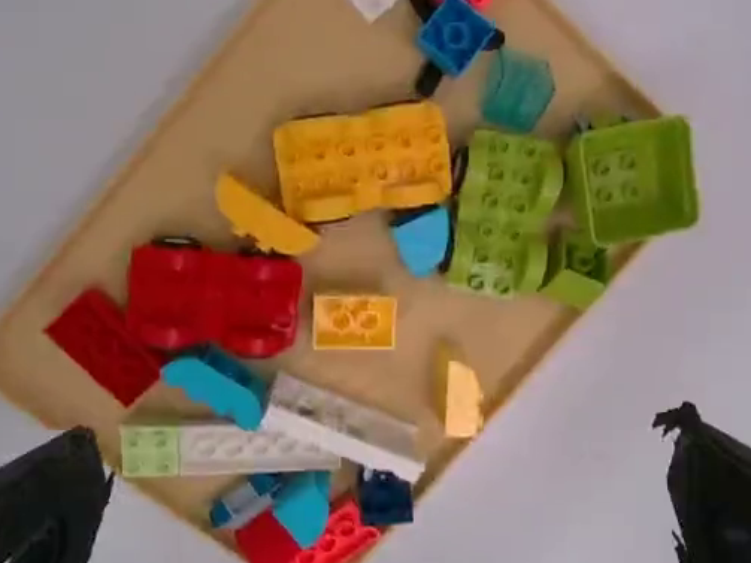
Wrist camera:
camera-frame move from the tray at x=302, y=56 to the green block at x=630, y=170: 18.9 centimetres right, 6.5 centimetres down and 0.2 centimetres forward
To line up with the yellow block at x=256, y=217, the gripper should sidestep left.
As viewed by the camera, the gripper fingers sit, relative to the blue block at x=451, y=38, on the left.
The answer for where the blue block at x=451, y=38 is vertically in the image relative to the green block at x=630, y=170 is up.
